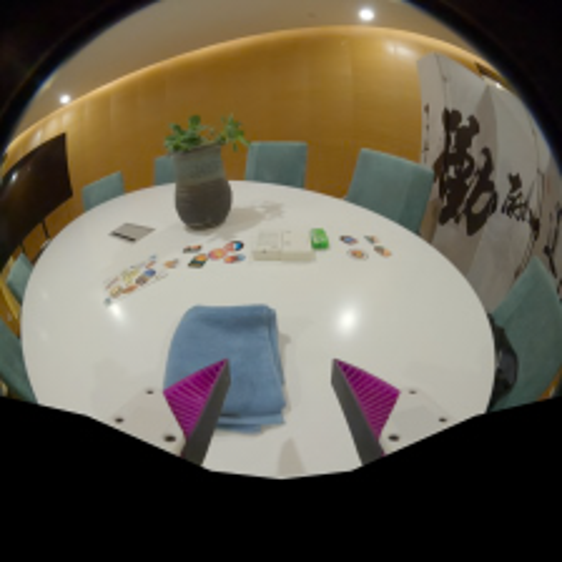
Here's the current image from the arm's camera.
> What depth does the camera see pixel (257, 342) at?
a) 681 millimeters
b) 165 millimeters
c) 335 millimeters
c) 335 millimeters
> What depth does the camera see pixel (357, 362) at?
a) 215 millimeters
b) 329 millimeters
b) 329 millimeters
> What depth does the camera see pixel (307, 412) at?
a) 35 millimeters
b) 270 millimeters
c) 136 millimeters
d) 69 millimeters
b) 270 millimeters
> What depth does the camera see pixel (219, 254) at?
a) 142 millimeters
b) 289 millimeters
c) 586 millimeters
c) 586 millimeters
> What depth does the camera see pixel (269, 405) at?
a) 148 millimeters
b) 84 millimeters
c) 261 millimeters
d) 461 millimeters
c) 261 millimeters
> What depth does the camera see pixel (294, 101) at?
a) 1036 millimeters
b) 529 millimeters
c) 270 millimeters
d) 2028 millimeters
d) 2028 millimeters
